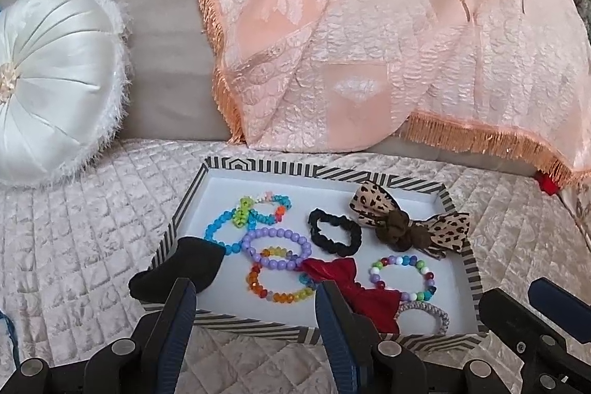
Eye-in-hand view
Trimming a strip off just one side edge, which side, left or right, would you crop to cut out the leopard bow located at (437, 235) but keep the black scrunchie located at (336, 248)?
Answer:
right
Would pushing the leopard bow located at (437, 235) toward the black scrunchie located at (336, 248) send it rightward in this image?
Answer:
no
